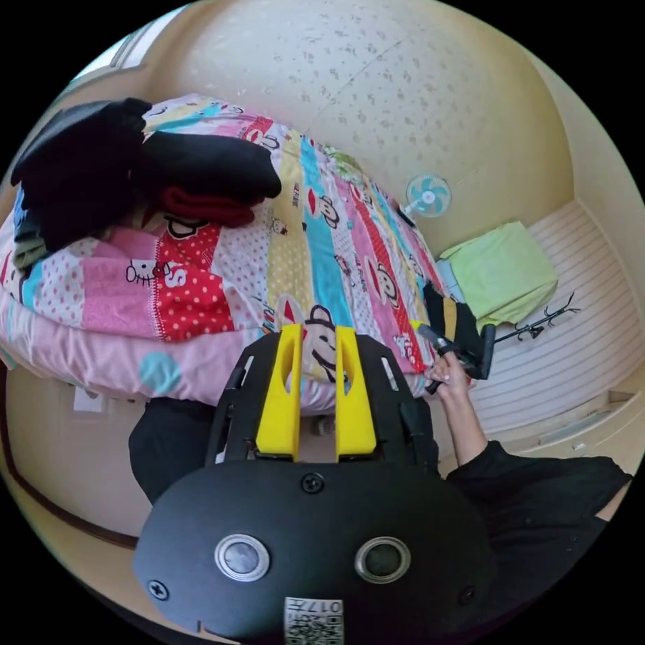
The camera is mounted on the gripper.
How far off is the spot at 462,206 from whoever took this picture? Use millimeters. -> It's 1408 millimeters away.
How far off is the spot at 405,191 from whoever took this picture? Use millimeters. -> It's 1363 millimeters away.
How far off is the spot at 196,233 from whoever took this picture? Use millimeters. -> It's 294 millimeters away.
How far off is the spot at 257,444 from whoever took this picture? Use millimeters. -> It's 59 millimeters away.
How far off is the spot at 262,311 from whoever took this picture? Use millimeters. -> It's 304 millimeters away.
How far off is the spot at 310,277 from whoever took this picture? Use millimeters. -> It's 431 millimeters away.
